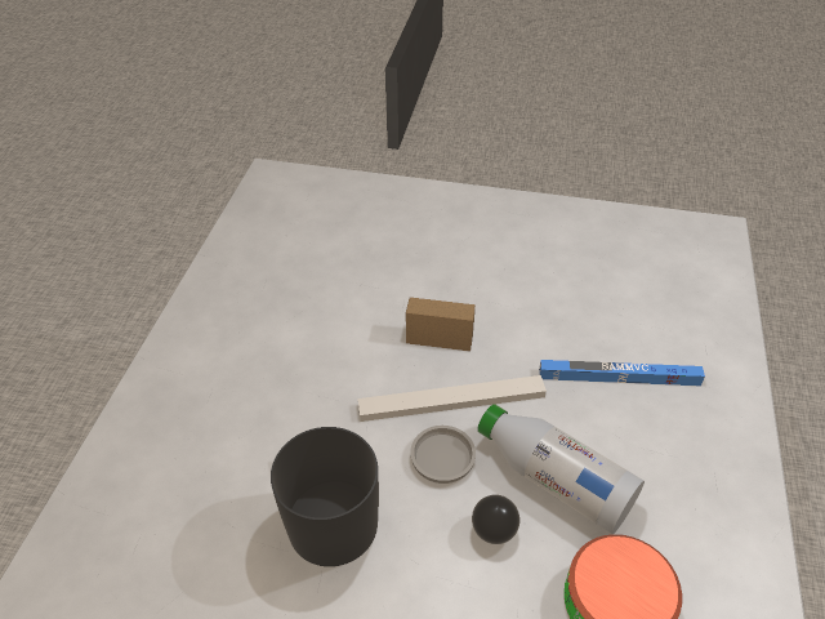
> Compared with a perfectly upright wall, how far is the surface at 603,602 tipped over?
90°.
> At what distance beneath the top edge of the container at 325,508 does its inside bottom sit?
0.076 m.
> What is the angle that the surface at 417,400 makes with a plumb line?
89°.
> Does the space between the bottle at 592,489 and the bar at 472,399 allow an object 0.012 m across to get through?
Yes.
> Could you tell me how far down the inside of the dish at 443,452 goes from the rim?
0.008 m.
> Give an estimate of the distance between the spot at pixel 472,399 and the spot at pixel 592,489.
0.153 m.
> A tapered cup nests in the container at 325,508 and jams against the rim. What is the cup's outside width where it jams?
0.080 m.
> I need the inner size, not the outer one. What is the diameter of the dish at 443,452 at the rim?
0.052 m.
